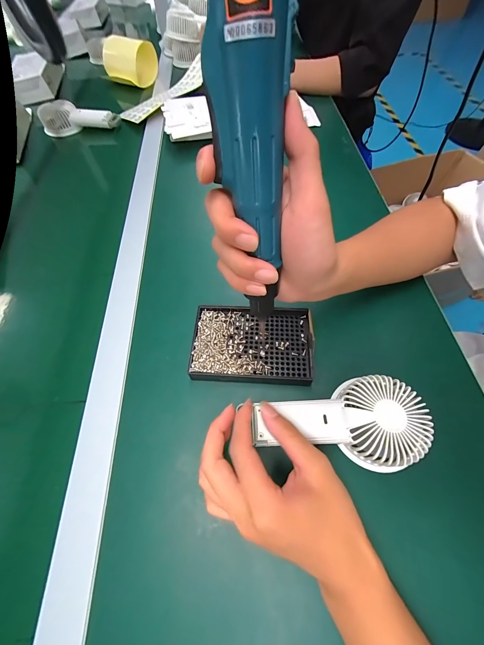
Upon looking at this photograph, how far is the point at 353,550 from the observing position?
17.6cm

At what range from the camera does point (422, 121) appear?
5.714 ft

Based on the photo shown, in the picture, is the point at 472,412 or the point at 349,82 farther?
the point at 349,82

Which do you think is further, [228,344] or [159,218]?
[159,218]

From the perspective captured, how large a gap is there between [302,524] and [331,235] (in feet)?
0.634

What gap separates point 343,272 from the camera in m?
0.206

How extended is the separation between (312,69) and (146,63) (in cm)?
46.2

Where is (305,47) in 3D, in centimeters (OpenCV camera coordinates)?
(20.3, -88.4, 81.4)

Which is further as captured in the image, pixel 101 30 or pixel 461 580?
pixel 101 30

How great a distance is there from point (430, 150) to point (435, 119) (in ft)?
1.235

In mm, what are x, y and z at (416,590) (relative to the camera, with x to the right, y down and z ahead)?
(140, 216, 204)

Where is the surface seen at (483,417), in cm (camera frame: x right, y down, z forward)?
(24.6, 9.7, 25.9)

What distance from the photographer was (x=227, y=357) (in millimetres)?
289

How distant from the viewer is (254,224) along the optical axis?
167 millimetres

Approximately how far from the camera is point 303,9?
69.9 centimetres

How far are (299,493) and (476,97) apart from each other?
2.773m

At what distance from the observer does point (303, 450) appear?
0.643ft

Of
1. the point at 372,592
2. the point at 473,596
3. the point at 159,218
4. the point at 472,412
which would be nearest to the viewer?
the point at 372,592

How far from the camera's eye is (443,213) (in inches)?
10.81

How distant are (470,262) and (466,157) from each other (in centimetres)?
104.3

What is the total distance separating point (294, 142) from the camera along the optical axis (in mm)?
148

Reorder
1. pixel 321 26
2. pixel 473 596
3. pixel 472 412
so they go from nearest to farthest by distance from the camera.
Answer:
1. pixel 473 596
2. pixel 472 412
3. pixel 321 26

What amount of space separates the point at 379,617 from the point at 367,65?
2.808 feet
